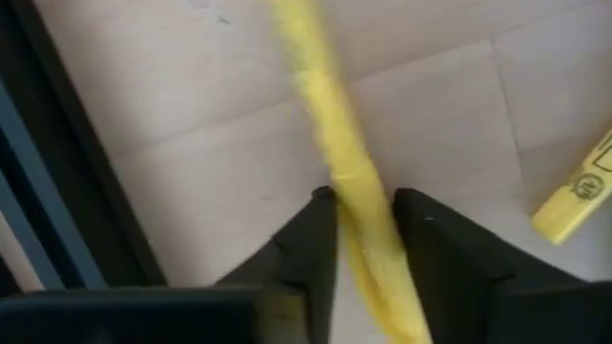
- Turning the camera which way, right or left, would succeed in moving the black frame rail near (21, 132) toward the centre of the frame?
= left
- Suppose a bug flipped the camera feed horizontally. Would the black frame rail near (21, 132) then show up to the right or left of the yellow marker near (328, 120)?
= right
